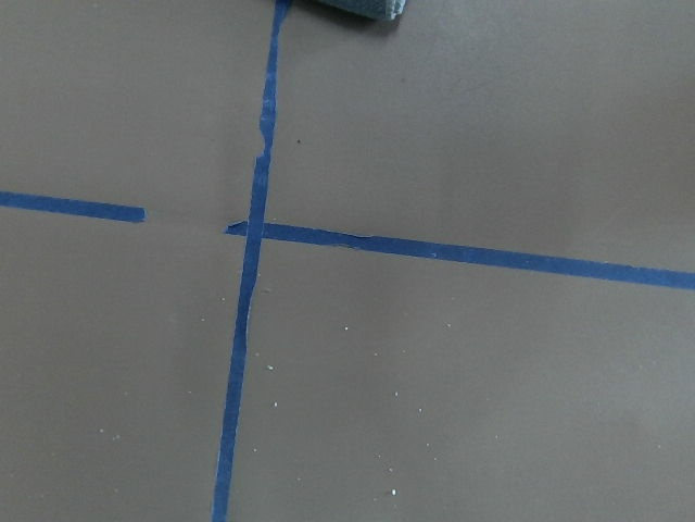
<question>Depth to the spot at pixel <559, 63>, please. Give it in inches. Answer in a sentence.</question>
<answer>In this image, the depth of the spot at pixel <559, 63> is roughly 11.8in.</answer>
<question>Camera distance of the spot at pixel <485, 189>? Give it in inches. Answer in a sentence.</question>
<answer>The spot at pixel <485, 189> appears at a camera distance of 12.0in.</answer>
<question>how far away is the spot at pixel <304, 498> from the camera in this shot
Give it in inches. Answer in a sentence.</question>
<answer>The photo places the spot at pixel <304, 498> at a depth of 12.6in.</answer>
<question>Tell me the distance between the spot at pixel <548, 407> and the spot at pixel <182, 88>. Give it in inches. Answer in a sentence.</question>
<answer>Going straight from the spot at pixel <548, 407> to the spot at pixel <182, 88> covers 11.9in.</answer>
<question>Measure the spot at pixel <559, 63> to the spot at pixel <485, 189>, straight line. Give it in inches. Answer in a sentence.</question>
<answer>The distance separating the spot at pixel <559, 63> and the spot at pixel <485, 189> is roughly 3.4in.</answer>
